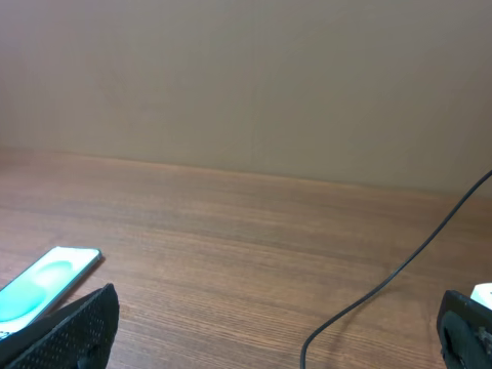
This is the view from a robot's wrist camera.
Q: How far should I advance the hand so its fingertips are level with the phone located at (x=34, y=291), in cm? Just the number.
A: 19.6
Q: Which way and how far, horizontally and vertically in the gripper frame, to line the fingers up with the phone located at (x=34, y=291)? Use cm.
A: 26.0 left, 17.8 down
